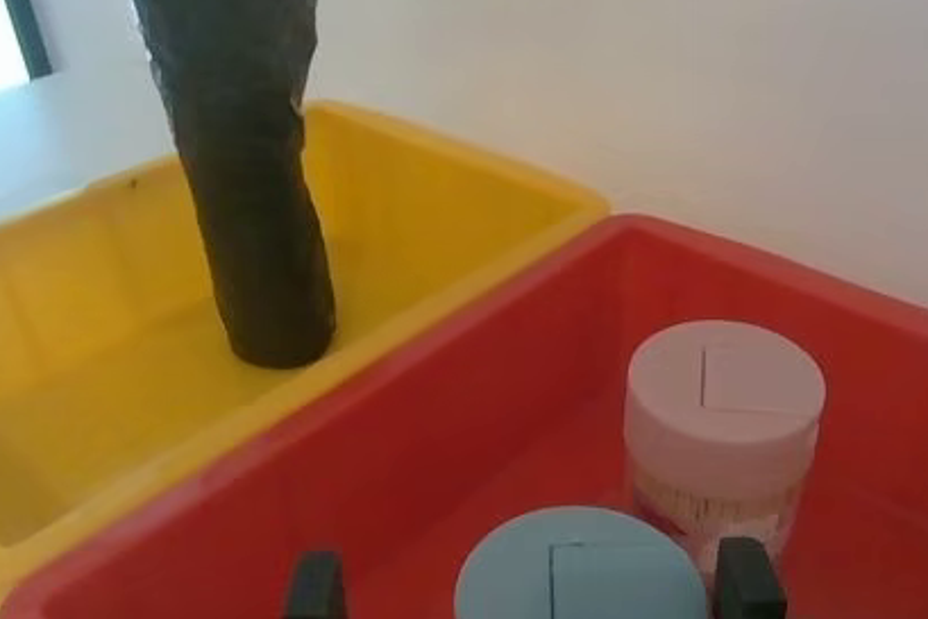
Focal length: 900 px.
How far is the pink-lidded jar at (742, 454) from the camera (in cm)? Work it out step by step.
Physical size ≈ 4.7 cm
Opposite edges: (623, 432), (810, 467)
Size in pixels = √((810 − 623)² + (467 − 432)²) = 190 px
Depth = focal length × physical size ÷ size in pixels = 900 × 4.7 ÷ 190 = 22.3 cm
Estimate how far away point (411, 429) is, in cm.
27.2
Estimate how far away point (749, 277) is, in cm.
29.6
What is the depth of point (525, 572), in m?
0.180
